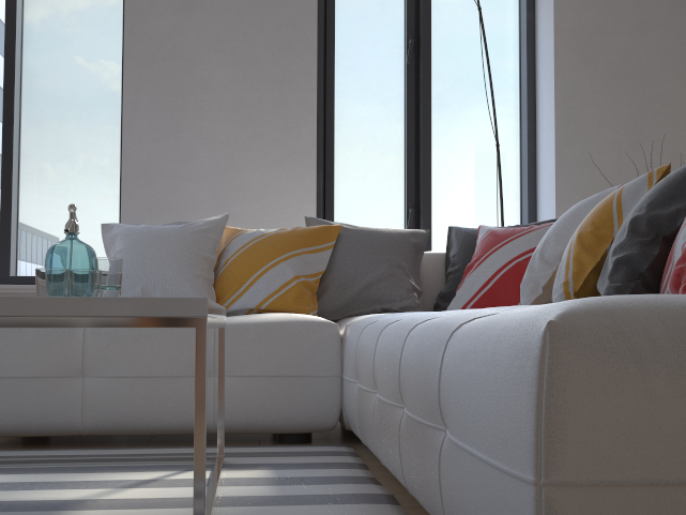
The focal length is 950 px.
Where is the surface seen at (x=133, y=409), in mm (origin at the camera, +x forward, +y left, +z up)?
(3044, 667, -484)

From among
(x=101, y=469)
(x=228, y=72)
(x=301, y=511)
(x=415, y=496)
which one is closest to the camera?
(x=415, y=496)

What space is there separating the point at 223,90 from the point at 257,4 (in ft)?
1.62

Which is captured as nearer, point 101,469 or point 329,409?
point 101,469

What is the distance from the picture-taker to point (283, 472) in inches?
97.5

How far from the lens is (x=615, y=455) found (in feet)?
3.22

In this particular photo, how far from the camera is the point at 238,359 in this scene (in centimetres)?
308

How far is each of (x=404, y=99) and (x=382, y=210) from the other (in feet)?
2.20

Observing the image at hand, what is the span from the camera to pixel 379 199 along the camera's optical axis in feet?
18.1

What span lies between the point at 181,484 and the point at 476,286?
1642mm

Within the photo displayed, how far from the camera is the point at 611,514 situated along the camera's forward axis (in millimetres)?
976

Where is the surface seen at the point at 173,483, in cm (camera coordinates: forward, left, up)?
(232, 41, -55)

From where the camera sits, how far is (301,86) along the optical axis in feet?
16.5

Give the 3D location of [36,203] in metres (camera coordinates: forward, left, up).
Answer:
(5.33, 1.69, 0.30)

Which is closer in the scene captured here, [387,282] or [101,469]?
[101,469]

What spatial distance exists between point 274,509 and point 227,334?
45.9 inches

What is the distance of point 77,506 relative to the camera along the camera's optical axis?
6.65 ft

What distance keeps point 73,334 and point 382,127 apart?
2895 millimetres

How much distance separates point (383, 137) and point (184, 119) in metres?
1.20

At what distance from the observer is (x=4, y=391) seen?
3.01 m

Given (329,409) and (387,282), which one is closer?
(329,409)

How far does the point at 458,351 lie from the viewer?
1.37 metres

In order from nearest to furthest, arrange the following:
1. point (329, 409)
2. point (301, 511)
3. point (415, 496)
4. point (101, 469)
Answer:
point (415, 496), point (301, 511), point (101, 469), point (329, 409)
